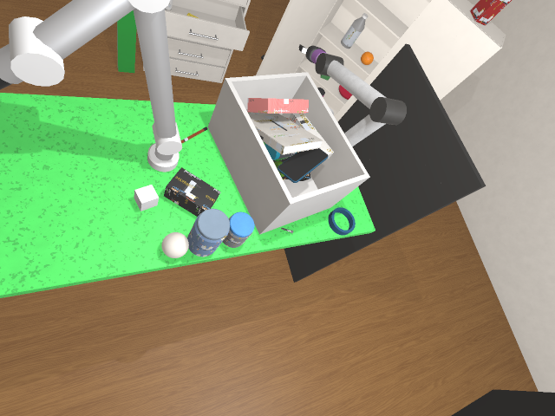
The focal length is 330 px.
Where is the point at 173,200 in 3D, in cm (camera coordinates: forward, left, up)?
(91.0, 29.0, 2.1)

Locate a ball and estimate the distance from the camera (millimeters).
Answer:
(175,244), 806 millimeters

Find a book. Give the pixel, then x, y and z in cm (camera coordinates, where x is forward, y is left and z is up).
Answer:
(284, 133), at (92.0, -1.8, 21.0)

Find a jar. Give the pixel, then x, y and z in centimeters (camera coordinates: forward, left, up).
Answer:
(208, 232), at (76.9, 16.3, -5.8)

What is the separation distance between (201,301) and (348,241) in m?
0.833

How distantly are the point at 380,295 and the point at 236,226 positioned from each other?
1653 mm

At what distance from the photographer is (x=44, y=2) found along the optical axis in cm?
210.4

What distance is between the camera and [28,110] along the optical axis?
2.836 feet

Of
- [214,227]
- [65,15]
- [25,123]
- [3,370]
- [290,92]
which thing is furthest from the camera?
[3,370]

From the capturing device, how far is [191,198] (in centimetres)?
87.7

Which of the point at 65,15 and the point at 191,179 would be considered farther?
the point at 191,179

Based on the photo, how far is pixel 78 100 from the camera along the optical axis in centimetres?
93.4

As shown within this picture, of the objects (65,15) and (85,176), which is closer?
(65,15)

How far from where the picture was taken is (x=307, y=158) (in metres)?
0.946

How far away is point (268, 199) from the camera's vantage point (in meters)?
0.886

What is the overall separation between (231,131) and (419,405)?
6.611 feet

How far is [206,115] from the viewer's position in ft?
3.588

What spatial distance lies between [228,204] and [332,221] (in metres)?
0.353

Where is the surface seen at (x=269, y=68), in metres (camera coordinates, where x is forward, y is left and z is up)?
(1.838, 0.047, 0.787)

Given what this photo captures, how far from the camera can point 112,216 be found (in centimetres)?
83.8

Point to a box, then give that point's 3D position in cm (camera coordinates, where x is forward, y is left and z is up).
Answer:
(277, 106), at (91.3, 0.1, 28.6)
